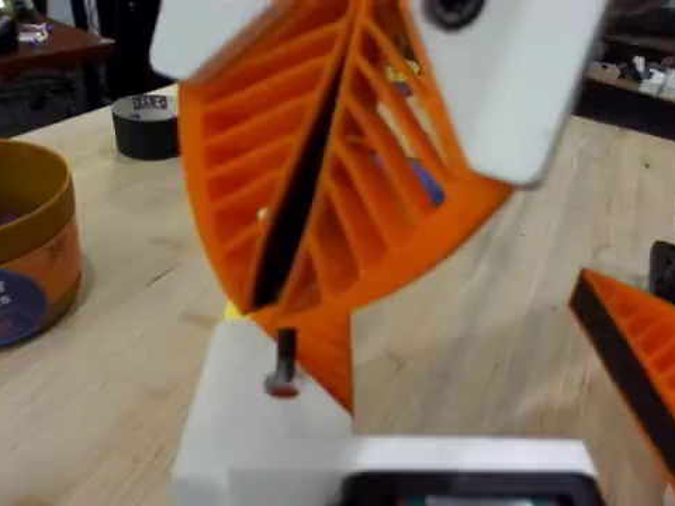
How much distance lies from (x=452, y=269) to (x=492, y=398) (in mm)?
152

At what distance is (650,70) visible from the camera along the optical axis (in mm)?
1611

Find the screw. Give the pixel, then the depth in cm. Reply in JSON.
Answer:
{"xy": [281, 363], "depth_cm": 13.1}

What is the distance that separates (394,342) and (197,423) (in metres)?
0.295

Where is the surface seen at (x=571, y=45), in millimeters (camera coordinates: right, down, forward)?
(43, -38, 95)

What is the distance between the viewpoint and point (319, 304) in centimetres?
13.1

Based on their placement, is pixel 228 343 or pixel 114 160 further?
pixel 114 160

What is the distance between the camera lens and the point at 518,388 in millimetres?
373

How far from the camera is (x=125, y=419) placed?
0.320 metres

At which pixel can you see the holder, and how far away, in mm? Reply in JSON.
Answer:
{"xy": [255, 429], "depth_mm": 116}

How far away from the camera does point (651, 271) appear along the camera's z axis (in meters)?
0.505

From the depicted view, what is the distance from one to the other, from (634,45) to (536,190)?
1.420 m

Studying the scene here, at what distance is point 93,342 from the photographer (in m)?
0.368

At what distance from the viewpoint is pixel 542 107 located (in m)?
0.099

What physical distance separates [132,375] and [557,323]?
340 millimetres

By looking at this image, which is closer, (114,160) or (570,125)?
(114,160)

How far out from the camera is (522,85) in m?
0.100

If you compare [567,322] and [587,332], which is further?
[567,322]

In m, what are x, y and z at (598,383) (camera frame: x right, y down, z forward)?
(0.198, 0.099, 0.385)
